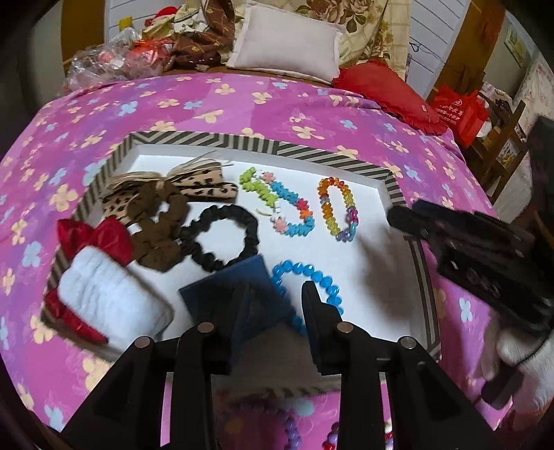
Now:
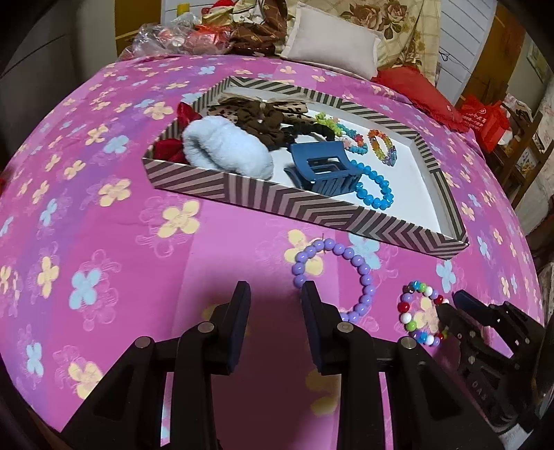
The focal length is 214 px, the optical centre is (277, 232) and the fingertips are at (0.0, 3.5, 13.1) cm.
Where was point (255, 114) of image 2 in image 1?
[148, 208]
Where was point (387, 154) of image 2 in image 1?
[345, 222]
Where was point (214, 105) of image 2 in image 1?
[107, 195]
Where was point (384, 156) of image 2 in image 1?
[338, 229]
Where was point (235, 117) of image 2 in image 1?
[125, 216]
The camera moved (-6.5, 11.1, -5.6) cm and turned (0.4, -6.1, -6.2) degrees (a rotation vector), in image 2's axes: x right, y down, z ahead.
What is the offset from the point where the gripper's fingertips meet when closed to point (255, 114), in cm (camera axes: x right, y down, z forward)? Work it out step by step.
Match in image 1: (148, 208)
Lens distortion: too large to triangulate
Depth by eye ≈ 22.7 cm
Right of the camera ≈ -2.6 cm
Down from the camera ≈ -14.2 cm
Offset = (right, down, depth) - fingertips = (-2.6, -14.2, 22.7) - (0.0, 3.5, 13.1) = (-2.6, -17.7, 9.6) cm
Between the fingers? no
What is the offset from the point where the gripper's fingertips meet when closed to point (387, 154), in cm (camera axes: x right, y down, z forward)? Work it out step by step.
Match in image 1: (345, 222)
Lens distortion: too large to triangulate
Depth by eye ≈ 26.6 cm
Right of the camera ≈ 16.1 cm
Down from the camera ≈ -11.5 cm
Offset = (right, down, depth) - fingertips = (16.1, -11.5, 26.6) - (0.0, 3.5, 13.1) = (16.1, -15.0, 13.5) cm
Between the fingers? no
